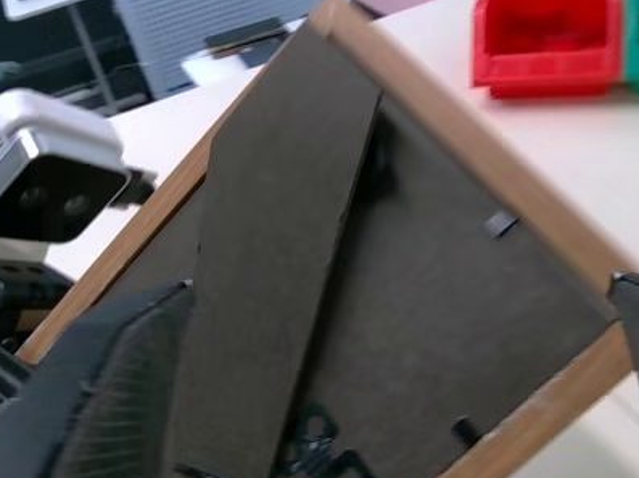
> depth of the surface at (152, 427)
83 millimeters
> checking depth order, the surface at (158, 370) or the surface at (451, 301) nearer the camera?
the surface at (158, 370)
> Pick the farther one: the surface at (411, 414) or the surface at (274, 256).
the surface at (274, 256)
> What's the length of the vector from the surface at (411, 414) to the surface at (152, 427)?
91 millimeters
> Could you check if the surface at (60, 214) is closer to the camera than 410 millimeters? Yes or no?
yes
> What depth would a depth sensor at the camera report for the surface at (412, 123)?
176 millimeters
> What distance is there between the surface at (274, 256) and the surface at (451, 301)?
56 millimeters
